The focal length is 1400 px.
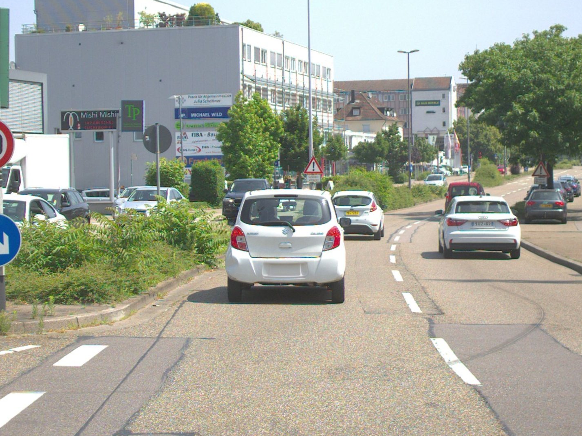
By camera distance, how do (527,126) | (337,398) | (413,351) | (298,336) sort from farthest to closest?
(527,126), (298,336), (413,351), (337,398)

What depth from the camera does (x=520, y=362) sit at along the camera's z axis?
507 inches

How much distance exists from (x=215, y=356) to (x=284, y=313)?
446 centimetres

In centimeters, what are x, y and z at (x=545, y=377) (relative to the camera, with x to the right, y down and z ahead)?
(215, 133, 1181)

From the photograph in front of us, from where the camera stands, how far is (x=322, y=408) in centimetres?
986

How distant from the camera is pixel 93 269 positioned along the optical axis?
18.3 meters

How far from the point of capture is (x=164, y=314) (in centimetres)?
1712

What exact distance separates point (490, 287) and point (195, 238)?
6.56 metres

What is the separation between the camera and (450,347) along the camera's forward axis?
13967 mm

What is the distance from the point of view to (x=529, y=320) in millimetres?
16779

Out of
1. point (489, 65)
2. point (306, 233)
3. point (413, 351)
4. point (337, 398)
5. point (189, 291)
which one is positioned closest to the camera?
point (337, 398)

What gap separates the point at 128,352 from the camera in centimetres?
1314

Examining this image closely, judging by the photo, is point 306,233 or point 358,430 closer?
point 358,430

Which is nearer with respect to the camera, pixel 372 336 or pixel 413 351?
pixel 413 351

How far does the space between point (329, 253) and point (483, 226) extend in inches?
506

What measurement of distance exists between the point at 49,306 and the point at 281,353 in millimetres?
3041

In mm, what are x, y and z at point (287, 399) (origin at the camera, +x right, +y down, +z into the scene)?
(-24, 1337, 10355)

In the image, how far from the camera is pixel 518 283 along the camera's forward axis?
76.1 feet

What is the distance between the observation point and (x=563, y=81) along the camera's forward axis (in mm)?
62080

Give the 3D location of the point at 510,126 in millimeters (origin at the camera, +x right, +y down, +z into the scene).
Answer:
(9980, -4141, 63726)

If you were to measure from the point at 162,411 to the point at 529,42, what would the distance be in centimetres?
6569

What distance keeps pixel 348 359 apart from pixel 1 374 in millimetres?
3245
